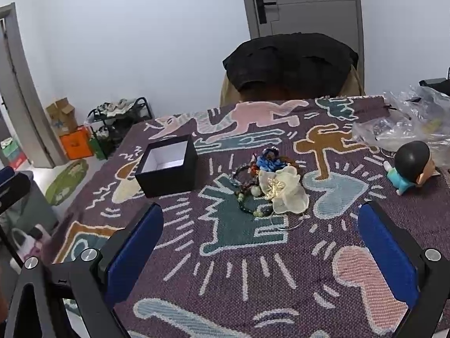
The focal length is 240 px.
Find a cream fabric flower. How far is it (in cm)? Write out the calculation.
Location: (281, 187)
Edge pixels: (264, 197), (300, 184)
Apparent size = √((300 − 264)² + (197 − 184)²) = 38 px
Actual size ≈ 6.1 cm
Depth = focal length × actual size / apparent size = 240 × 6.1 / 38 = 38.5 cm
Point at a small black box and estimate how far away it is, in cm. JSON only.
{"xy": [173, 176], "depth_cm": 41.0}
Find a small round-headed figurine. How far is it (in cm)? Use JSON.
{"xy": [413, 169], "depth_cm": 29.2}
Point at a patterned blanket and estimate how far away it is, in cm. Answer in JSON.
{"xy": [232, 286], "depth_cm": 25.9}
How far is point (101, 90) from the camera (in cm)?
194.0
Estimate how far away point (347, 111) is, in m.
0.60
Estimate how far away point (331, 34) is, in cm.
169.0
